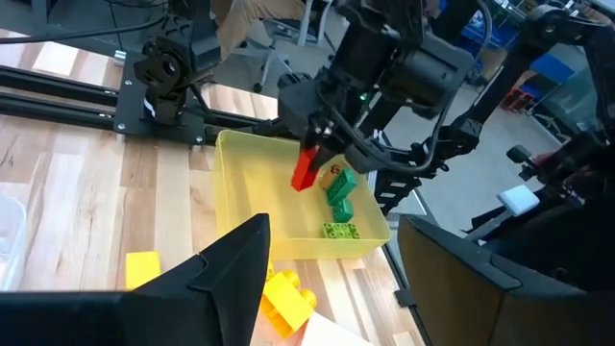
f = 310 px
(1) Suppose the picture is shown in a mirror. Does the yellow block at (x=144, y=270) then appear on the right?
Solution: yes
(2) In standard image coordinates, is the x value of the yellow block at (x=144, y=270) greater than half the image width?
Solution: no
